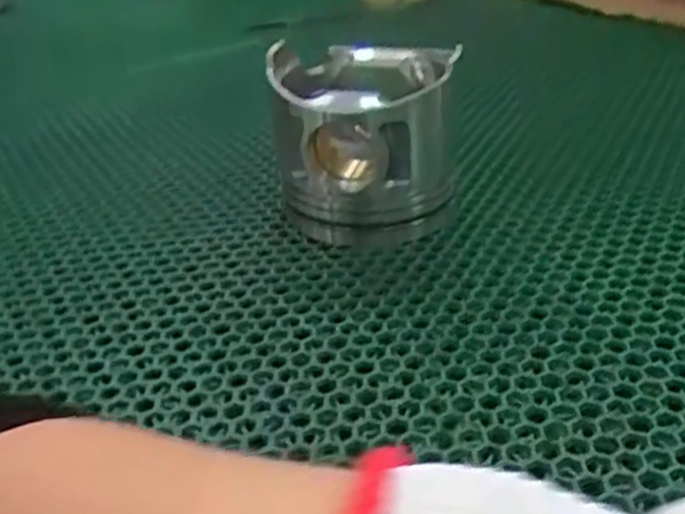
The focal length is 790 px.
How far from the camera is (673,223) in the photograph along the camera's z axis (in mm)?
461

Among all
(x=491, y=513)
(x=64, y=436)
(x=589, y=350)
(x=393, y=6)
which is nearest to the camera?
(x=491, y=513)

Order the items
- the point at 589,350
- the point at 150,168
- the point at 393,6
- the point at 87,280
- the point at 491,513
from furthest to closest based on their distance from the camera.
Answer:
the point at 393,6 > the point at 150,168 > the point at 87,280 > the point at 589,350 > the point at 491,513

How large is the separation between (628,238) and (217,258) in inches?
9.44

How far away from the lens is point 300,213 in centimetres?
48.0

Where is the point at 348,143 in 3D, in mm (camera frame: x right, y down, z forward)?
(4, -69, 485)

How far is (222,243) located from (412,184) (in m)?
0.126

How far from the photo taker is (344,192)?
456mm

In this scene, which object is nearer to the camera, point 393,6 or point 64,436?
point 64,436

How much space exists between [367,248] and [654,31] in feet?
1.649

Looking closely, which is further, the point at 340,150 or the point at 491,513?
the point at 340,150

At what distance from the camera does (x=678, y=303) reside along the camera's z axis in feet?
1.306

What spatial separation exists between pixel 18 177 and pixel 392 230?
0.288 m

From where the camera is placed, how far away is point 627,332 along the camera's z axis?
0.382 metres

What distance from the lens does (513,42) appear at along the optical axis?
82.3 centimetres

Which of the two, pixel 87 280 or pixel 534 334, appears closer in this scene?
pixel 534 334

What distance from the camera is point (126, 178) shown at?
575 mm

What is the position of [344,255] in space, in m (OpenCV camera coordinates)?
(0.001, -0.001, 0.465)

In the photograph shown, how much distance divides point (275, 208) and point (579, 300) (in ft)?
0.678

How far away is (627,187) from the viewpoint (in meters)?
0.500

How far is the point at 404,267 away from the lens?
447mm

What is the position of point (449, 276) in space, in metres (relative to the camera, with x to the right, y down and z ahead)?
(0.058, 0.011, 0.433)

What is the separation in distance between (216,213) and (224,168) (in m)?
0.050
